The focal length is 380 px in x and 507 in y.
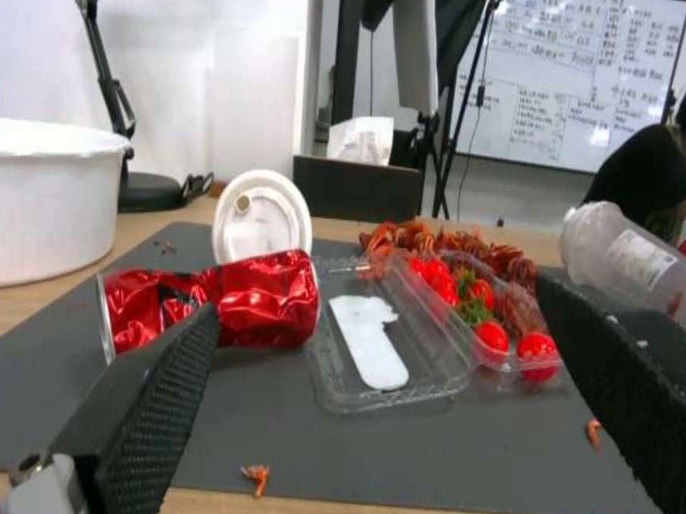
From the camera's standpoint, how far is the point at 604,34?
7.830ft

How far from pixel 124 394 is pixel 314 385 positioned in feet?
0.569

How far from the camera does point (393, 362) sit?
0.898 feet

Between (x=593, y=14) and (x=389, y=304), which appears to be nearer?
(x=389, y=304)

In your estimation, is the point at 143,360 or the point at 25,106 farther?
the point at 25,106

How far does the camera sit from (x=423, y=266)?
1.275 feet

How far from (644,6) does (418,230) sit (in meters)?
2.807

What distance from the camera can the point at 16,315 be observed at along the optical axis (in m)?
0.282

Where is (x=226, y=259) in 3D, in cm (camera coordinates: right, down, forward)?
(-9.9, 0.2, 32.1)

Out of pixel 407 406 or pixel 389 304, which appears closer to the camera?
pixel 407 406

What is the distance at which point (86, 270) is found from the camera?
1.196 feet

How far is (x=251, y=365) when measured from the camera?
0.840 feet

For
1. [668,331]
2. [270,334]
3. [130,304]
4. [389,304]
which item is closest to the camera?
[668,331]

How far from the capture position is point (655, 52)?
2.419 m

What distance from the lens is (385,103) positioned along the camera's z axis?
8.107 ft

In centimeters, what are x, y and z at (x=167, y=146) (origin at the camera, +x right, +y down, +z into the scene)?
(-34.4, -16.3, 74.6)

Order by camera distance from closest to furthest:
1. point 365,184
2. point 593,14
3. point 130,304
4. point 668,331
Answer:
1. point 668,331
2. point 130,304
3. point 365,184
4. point 593,14

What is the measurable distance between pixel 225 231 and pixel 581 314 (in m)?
0.281

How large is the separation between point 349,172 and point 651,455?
0.600 meters

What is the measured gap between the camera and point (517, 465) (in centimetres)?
20.3

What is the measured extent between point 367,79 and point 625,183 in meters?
1.522

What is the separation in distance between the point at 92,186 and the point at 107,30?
49.1 centimetres

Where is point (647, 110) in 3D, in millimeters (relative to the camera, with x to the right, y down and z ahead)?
(1998, -722, 2492)
